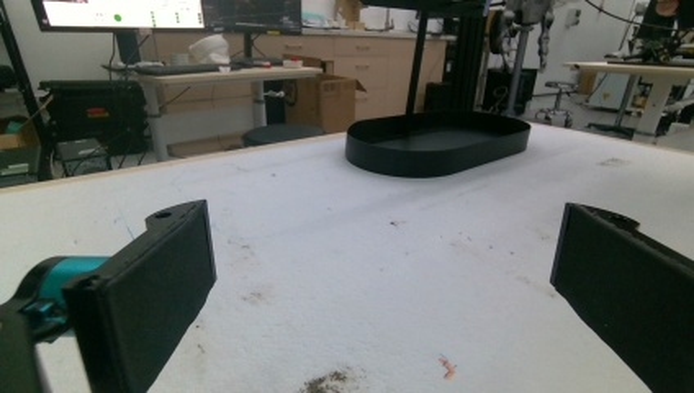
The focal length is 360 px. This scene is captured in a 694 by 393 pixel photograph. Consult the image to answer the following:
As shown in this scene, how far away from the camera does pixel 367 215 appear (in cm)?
30.3

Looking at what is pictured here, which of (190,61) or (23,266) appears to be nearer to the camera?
(23,266)

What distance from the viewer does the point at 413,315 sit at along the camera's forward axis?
0.633 ft

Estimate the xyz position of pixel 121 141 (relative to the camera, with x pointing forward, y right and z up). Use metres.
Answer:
(2.328, -1.485, 0.363)

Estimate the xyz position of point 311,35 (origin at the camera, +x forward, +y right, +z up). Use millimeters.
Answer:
(2543, -254, 1159)

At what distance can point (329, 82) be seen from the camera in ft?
7.390

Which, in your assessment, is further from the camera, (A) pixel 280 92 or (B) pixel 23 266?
(A) pixel 280 92

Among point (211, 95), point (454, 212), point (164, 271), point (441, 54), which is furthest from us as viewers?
point (441, 54)

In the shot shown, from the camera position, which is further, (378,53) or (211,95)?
(378,53)

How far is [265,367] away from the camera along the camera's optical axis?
16.0cm

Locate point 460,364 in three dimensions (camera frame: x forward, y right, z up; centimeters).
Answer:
(16.4, 5.3, -7.8)

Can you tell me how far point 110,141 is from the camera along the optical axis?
7.553 ft

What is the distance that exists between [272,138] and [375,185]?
0.958 metres

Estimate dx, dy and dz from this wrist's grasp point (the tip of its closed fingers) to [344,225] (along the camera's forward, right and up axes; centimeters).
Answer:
(17.2, -1.2, -1.5)

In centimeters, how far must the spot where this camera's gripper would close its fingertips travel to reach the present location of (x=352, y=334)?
9.0

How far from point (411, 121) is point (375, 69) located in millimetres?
2627

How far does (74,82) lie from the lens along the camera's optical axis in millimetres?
2157

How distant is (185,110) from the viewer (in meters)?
1.949

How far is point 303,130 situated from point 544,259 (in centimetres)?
122.1

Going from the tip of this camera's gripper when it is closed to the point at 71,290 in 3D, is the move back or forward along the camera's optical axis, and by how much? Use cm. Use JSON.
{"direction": "back", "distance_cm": 6.3}

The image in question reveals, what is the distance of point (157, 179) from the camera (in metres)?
0.364

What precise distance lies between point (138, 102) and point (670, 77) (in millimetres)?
2896

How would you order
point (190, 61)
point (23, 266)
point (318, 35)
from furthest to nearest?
point (318, 35)
point (190, 61)
point (23, 266)

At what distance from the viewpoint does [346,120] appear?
7.988ft

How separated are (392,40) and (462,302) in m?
3.149

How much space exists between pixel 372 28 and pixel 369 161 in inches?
123.97

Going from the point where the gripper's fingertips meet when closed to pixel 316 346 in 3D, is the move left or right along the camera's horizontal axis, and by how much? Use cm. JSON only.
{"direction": "left", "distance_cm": 2.4}
